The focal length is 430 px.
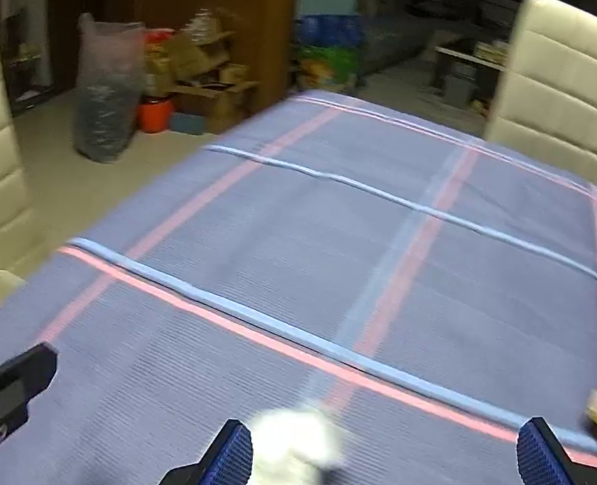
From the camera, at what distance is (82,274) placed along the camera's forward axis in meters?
0.26

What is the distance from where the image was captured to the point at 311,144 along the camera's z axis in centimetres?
40.3

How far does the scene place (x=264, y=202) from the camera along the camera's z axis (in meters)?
0.32

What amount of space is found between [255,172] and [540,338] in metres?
0.25

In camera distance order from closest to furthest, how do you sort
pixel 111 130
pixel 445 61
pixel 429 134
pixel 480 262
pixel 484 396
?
1. pixel 484 396
2. pixel 480 262
3. pixel 429 134
4. pixel 111 130
5. pixel 445 61

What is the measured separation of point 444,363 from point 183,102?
2.29 metres

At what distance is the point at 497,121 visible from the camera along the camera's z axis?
52.1 centimetres

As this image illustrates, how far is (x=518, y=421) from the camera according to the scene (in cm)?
17.9

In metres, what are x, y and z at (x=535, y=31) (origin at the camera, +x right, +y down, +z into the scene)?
(0.280, -0.287, 0.445)

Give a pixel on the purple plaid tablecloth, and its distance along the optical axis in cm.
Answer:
(456, 264), 27.4 cm

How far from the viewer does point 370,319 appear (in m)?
0.23

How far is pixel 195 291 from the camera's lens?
0.24 metres

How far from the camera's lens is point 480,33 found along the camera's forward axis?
14.396 ft

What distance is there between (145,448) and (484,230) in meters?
0.27

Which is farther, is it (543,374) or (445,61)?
(445,61)

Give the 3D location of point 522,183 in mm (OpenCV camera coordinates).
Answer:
(216, -65, 383)

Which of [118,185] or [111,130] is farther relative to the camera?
[111,130]

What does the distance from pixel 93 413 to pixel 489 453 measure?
0.621ft
